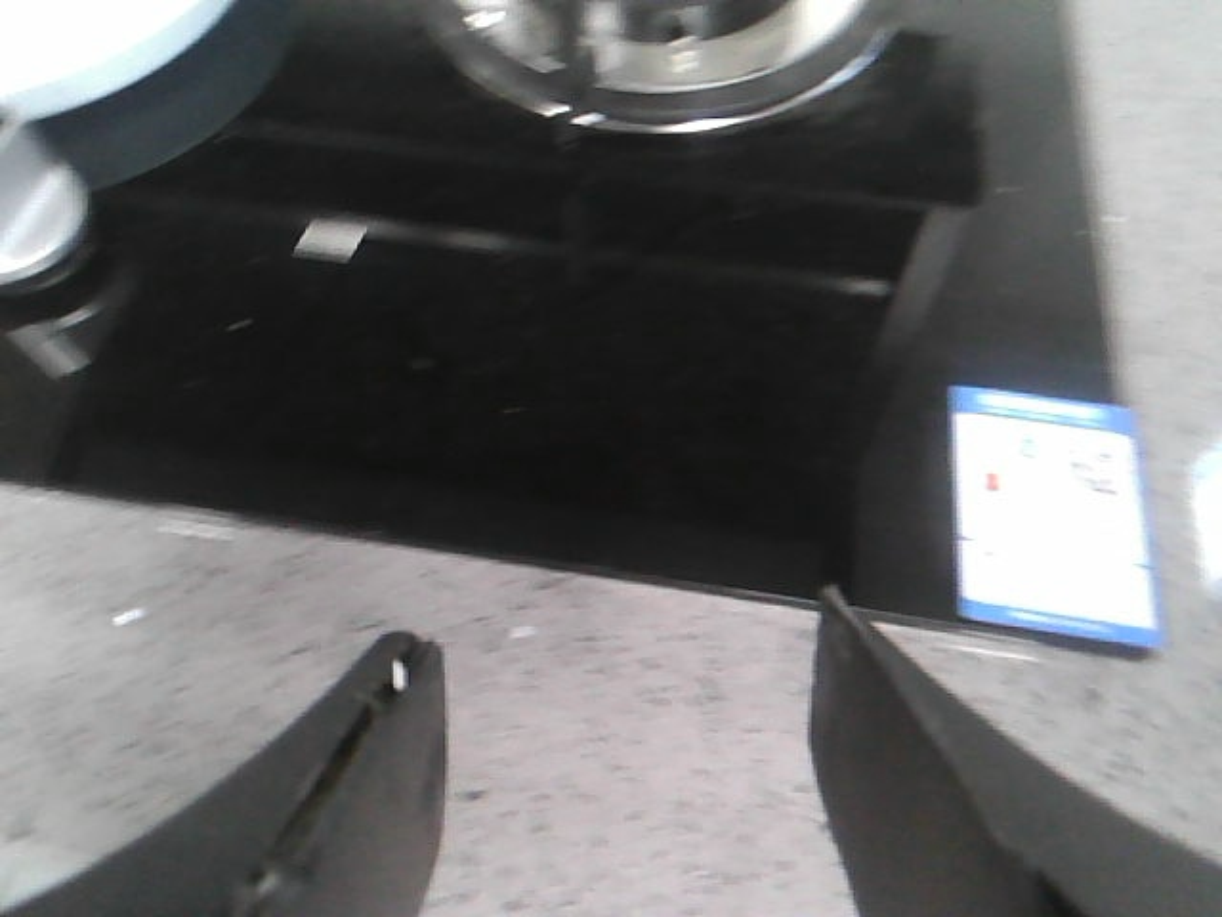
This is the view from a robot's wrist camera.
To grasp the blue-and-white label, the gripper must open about 4.9 cm.
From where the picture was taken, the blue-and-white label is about 24.4 cm away.
